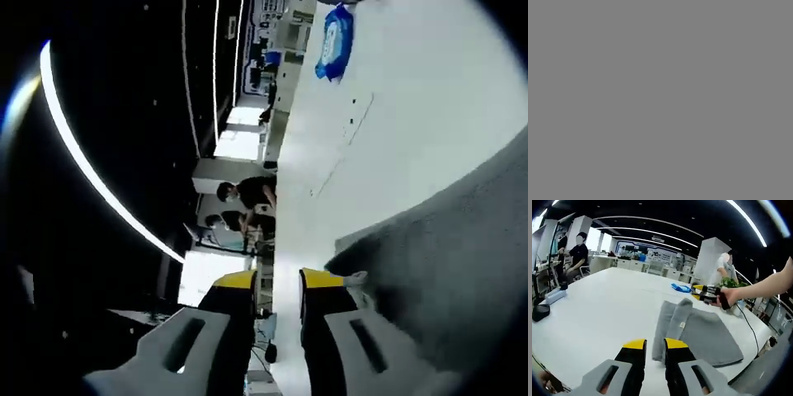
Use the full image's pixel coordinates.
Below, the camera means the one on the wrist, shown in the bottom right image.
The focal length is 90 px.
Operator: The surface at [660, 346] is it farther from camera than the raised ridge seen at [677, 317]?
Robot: no
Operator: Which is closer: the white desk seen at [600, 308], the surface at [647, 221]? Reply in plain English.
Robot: Weighing the white desk seen at [600, 308] against the surface at [647, 221] for camera distance, the nearer is the white desk seen at [600, 308].
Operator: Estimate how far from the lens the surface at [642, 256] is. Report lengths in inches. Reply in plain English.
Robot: Along the camera's viewing axis, the surface at [642, 256] is 132.6 in out.
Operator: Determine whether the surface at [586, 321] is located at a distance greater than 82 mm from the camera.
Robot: yes
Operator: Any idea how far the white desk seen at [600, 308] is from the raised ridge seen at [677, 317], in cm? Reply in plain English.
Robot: The white desk seen at [600, 308] and the raised ridge seen at [677, 317] sit about 29.9 cm from each other.
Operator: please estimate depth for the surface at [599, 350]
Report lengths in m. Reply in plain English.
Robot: Looking through the camera, the surface at [599, 350] is about 0.146 m away.
